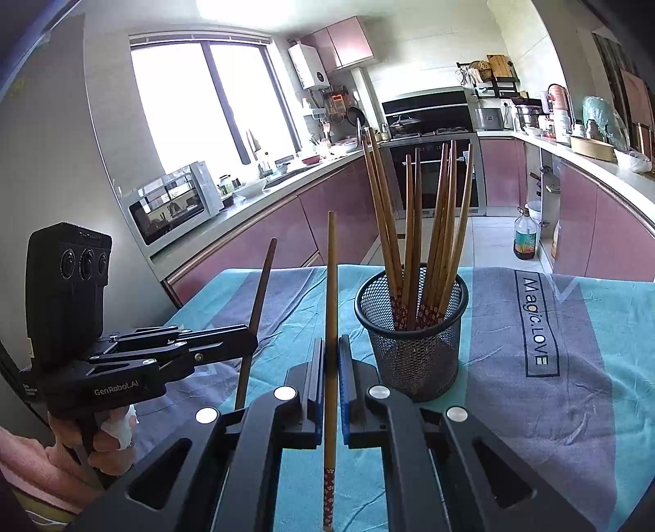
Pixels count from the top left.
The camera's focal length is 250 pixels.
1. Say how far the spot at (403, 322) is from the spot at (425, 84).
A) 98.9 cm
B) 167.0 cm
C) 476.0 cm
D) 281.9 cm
D)
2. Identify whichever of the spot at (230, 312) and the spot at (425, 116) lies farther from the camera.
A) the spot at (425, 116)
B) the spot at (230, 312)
A)
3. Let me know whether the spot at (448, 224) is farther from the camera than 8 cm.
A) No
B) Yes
B)
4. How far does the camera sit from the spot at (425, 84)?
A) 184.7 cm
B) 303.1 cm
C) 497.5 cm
A)
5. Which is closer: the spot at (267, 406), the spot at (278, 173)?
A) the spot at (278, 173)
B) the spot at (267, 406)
B)
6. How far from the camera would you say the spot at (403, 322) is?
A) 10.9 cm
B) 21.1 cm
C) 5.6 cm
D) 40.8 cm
B)
